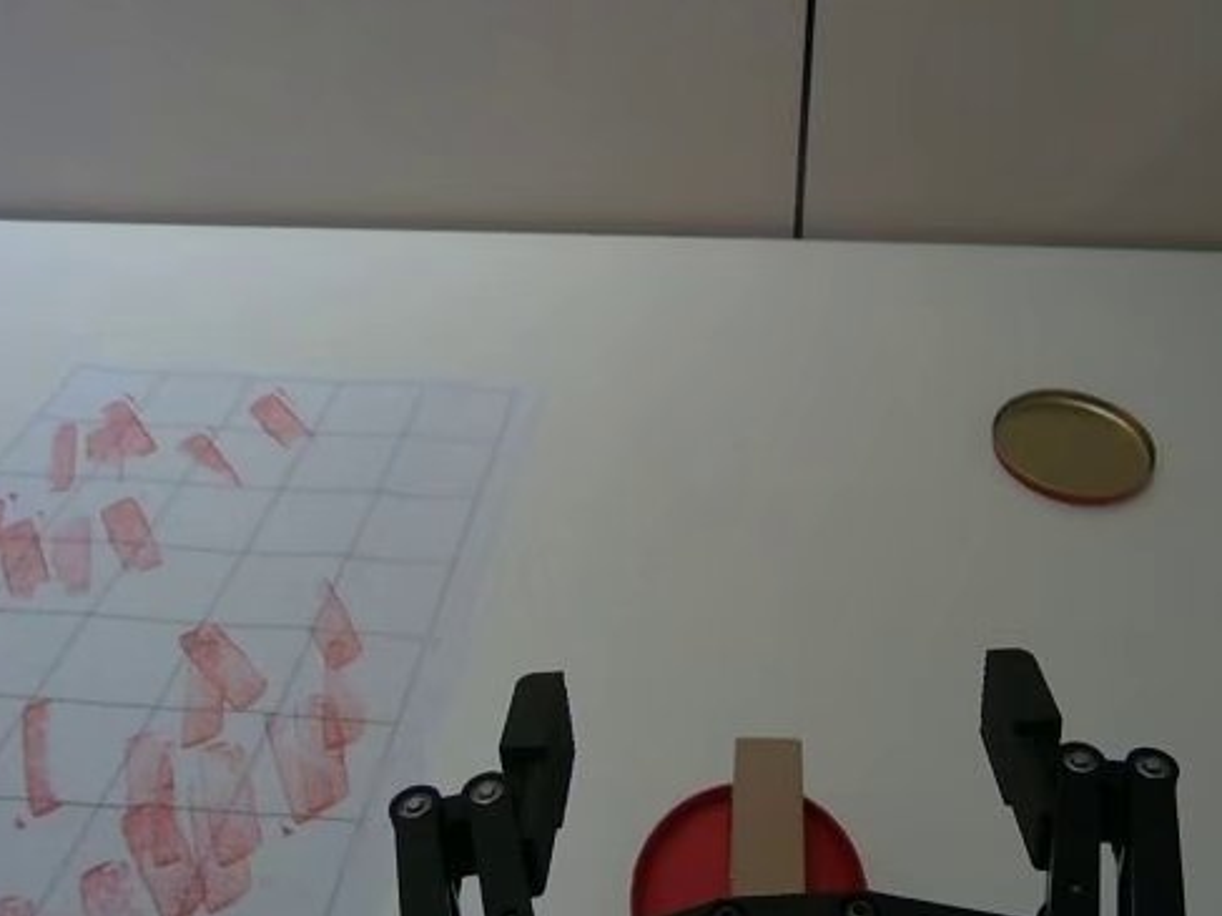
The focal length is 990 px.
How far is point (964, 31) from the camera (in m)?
0.45
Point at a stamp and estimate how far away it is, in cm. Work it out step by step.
Location: (766, 799)
Endpoints: (733, 816), (804, 816)
Apparent span = 804 - 733 = 71 px
Physical span ≈ 1.8 cm
Distance = focal length × physical span / apparent span = 990 × 1.8 / 71 = 25.1 cm
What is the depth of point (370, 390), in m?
0.42
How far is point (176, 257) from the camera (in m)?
0.49
